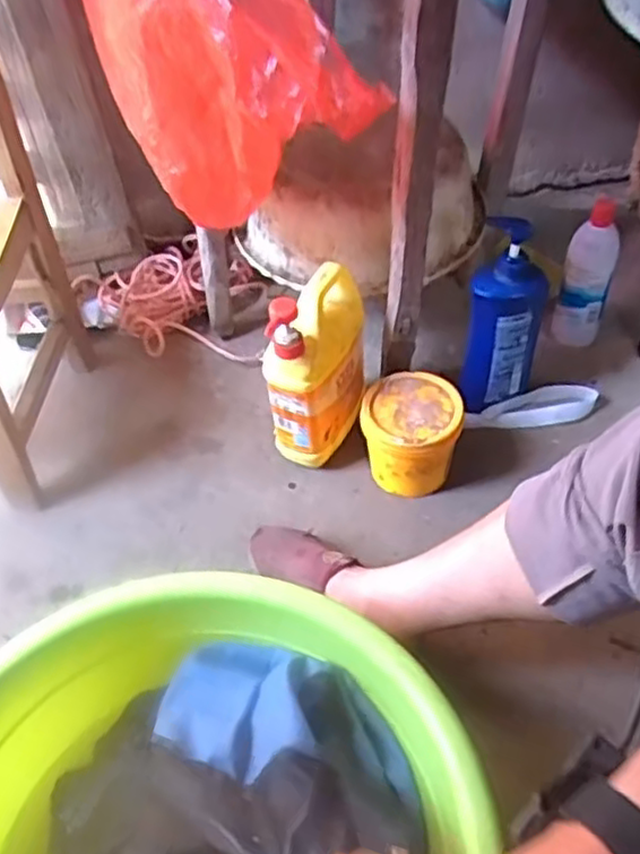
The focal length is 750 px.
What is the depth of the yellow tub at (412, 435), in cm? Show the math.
Edges: (412, 371), (412, 498)
Physical span ≈ 14.7 cm
Span in the image = 498 - 371 = 127 px
Depth = focal length · physical span / span in the image = 750 · 14.7 / 127 = 86.8 cm
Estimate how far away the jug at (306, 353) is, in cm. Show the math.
Edges: (321, 263), (321, 467)
Physical span ≈ 23.5 cm
Span in the image = 467 - 263 = 204 px
Depth = focal length · physical span / span in the image = 750 · 23.5 / 204 = 86.4 cm
